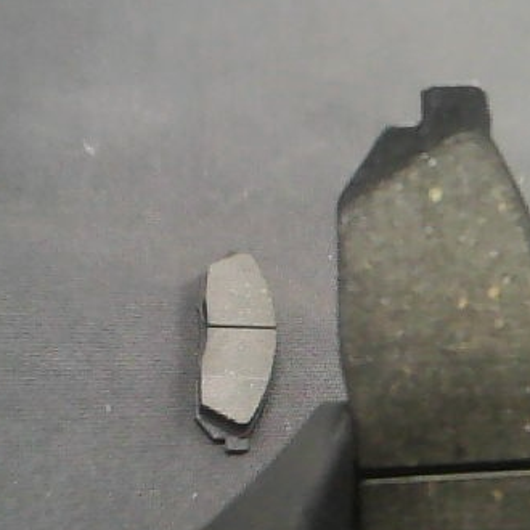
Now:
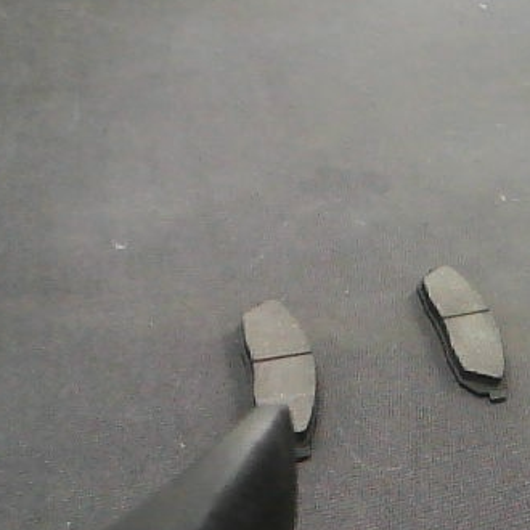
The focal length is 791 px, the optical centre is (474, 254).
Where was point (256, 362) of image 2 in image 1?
[211, 326]
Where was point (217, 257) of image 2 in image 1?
[195, 186]
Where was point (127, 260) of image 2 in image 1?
[94, 168]
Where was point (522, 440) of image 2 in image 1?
hidden
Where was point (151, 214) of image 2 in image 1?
[133, 117]
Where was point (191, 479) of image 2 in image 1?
on the gripper
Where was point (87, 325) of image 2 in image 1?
[32, 238]
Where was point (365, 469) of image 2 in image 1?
hidden
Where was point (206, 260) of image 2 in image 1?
[182, 187]
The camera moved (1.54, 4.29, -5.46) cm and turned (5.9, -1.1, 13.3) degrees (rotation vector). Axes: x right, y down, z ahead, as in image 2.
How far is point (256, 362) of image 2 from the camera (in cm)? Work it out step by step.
In image 1: (211, 326)
Lens distortion: small
Without the rotation = (211, 326) rotated by (-5.9, 1.1, -13.3) degrees = (256, 466)
Disparity in y = 466 - 362 = 104 px
Pixels from centre = 466 - 254 = 212 px
Depth = (focal length * move down - pixels from centre * move ahead) / disparity = (791 * 4.29 - 212 * (-5.46)) / 104 = (3393.39 - (-1157.52)) / 104 = 4550.91 / 104 = 43.8 cm
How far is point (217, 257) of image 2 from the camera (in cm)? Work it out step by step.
In image 1: (195, 186)
Lens distortion: small
Without the rotation = (195, 186) rotated by (-5.9, 1.1, -13.3) degrees = (213, 331)
Disparity in y = 331 - 257 = 74 px
Pixels from centre = 331 - 254 = 77 px
Depth = (focal length * move down - pixels from centre * move ahead) / disparity = (791 * 4.29 - 77 * (-5.46)) / 74 = (3393.39 - (-420.42)) / 74 = 3813.81 / 74 = 51.5 cm
